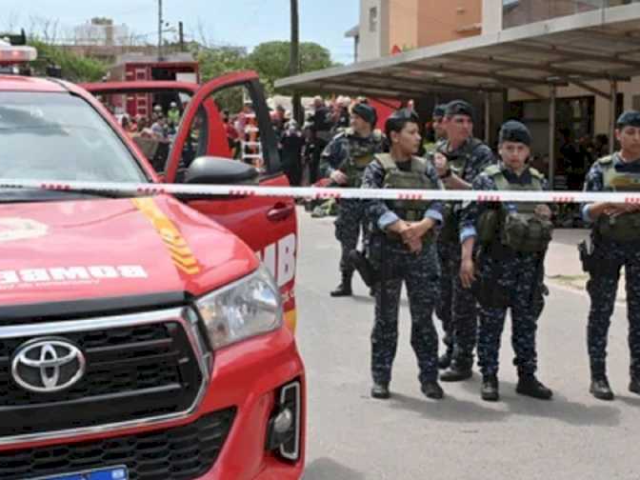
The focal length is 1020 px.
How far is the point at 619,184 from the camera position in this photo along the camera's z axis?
589 centimetres

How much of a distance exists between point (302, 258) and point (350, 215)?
312 cm

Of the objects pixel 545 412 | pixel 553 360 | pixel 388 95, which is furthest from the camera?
pixel 388 95

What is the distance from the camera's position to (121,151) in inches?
179

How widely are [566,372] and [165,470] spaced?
411 centimetres

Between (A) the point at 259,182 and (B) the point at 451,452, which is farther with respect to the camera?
(A) the point at 259,182

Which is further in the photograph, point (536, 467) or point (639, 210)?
point (639, 210)

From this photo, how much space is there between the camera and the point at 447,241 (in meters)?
6.72

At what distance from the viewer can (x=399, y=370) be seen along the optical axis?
663 centimetres

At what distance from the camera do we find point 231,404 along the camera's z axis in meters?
3.04

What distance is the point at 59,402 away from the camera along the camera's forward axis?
110 inches

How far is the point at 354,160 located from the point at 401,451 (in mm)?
4215

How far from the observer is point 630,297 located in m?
5.96

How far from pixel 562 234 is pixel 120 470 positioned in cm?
1179

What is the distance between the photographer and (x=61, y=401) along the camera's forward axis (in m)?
2.81

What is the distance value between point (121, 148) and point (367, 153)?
4451mm

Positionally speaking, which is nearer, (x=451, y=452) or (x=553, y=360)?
(x=451, y=452)

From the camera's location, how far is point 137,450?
294 cm

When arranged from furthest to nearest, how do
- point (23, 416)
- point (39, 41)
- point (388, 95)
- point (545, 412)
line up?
1. point (39, 41)
2. point (388, 95)
3. point (545, 412)
4. point (23, 416)

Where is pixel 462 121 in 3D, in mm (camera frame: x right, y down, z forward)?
(931, -776, 6623)

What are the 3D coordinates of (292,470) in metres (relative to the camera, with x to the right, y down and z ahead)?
(-0.09, 0.75, 3.30)

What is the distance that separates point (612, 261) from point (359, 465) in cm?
213

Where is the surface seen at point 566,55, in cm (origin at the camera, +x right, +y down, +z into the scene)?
(343, -257, 1406)
